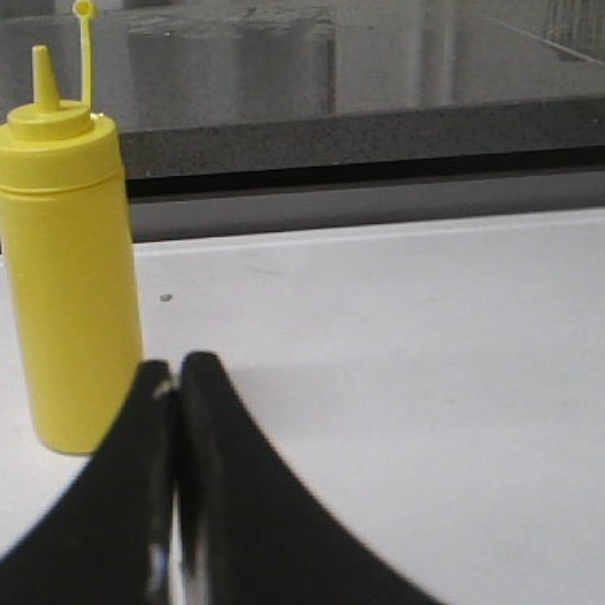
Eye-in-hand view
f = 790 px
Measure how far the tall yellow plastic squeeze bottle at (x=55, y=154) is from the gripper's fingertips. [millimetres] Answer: 228
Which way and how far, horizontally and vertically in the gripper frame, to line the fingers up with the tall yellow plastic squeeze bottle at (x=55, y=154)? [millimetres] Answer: left by 53; down by 27
